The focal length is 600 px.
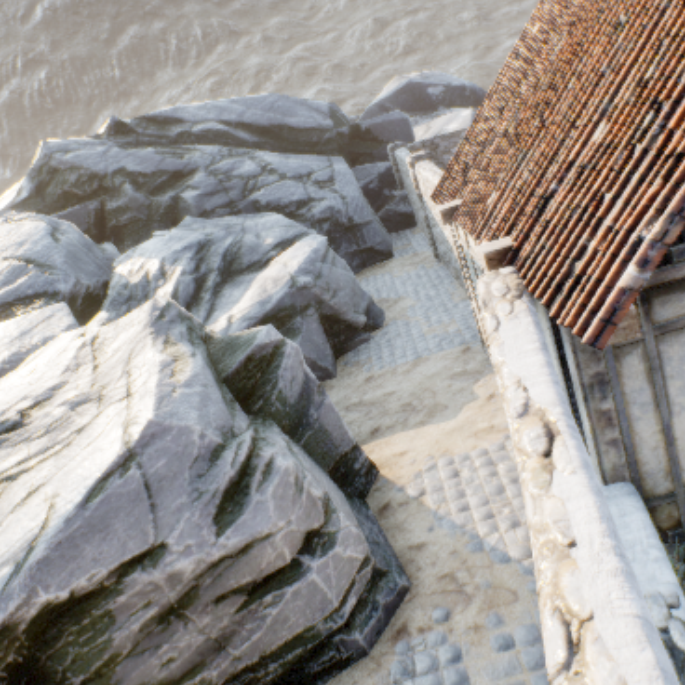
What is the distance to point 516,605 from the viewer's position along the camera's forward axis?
6377 millimetres

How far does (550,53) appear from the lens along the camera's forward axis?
8.28 m

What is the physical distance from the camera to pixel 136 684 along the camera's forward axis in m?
5.43

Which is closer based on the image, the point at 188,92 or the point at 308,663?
the point at 308,663

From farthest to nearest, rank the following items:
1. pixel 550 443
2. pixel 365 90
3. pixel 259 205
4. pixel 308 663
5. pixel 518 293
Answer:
pixel 365 90 → pixel 259 205 → pixel 308 663 → pixel 518 293 → pixel 550 443

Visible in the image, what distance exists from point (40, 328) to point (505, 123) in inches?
337

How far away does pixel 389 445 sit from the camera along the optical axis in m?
9.70

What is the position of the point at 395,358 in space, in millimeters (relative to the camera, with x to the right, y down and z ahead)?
(1111, 264, 12559)

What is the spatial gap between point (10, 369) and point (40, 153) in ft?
48.3

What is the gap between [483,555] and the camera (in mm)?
7095

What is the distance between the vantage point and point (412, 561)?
24.2 feet

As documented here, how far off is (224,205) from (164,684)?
15.4 meters

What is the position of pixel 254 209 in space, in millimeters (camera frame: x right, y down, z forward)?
(-2881, -4409, 19056)

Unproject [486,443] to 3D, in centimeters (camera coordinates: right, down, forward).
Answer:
(211, 142, 893)

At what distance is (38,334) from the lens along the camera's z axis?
33.8 ft

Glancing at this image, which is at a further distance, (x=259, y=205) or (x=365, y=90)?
(x=365, y=90)

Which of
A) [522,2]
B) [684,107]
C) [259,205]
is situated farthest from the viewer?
[522,2]

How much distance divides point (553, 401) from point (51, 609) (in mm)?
4152

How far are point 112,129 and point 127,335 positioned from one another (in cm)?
1760

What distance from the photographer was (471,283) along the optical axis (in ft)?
33.8

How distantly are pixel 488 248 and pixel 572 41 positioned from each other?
3506 millimetres

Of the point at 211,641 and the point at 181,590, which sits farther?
the point at 211,641

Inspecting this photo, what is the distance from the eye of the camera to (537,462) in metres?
3.53
